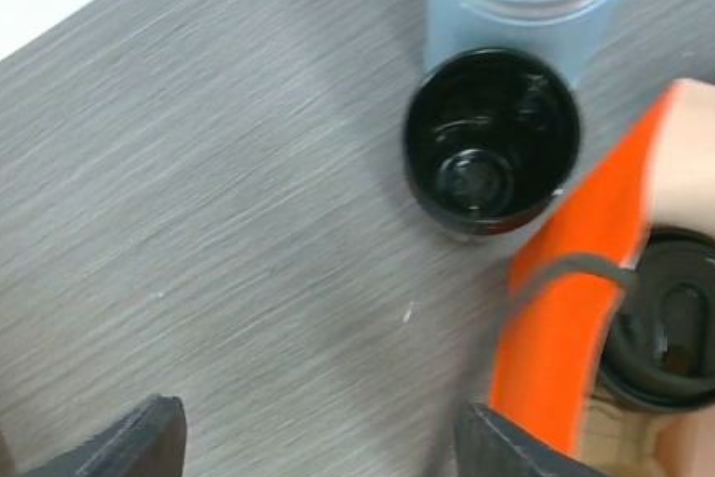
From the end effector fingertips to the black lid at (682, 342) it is 21.9cm.
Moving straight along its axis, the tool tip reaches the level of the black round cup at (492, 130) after 25.3cm.
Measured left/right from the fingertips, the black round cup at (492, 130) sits 10.0cm right.
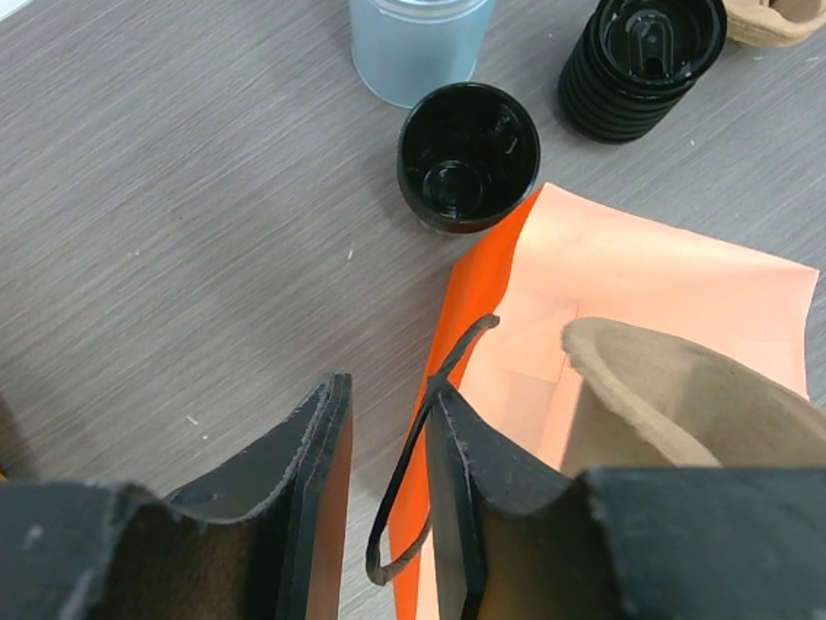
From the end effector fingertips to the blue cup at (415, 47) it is 30.5cm.
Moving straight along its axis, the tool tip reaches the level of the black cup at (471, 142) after 27.4cm.
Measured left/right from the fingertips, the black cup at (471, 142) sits 5.7cm right.
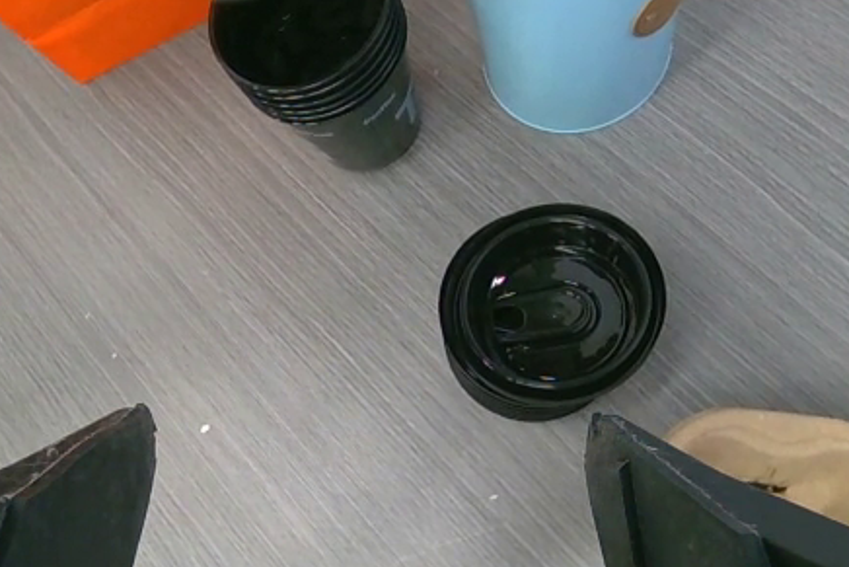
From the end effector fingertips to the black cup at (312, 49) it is 30.5cm.
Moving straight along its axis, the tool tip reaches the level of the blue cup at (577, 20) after 23.4cm.
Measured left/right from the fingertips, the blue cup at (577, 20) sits 8.7cm right.
